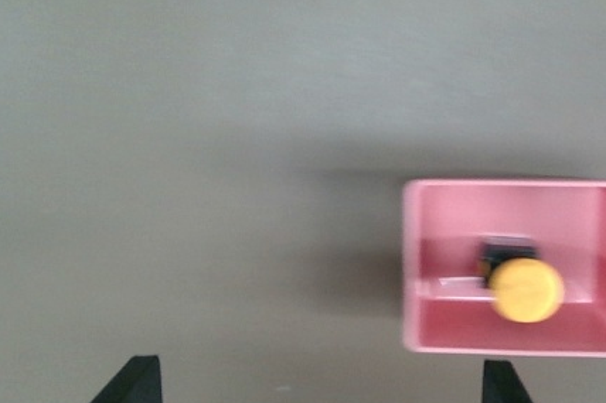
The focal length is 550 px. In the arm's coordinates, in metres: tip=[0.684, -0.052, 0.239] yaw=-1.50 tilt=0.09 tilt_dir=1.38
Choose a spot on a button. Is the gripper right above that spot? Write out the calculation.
Button: at (526, 289)
Going straight down, the gripper lands at: (373, 224)
Gap right in the picture ≈ 0.095 m
Gap up in the picture ≈ -0.025 m
Picture right, in the arm's axes = (cos(yaw), sin(yaw)) = (cos(-1.50), sin(-1.50)) = (0.071, -0.997)
Picture up, in the arm's axes = (-sin(yaw), cos(yaw)) = (0.997, 0.071)
Move = gap right × picture right + gap up × picture up = 0.095 × (0.071, -0.997) + (-0.025) × (0.997, 0.071) = (-0.018, -0.096) m
New position = tip + move = (0.684, -0.052) + (-0.018, -0.096) = (0.666, -0.148) m
Distance to move = √((-0.018)² + (-0.096)²) = 0.098 m
Lined up (within 0.02 m)? 0.098 ≥ 0.02, so no
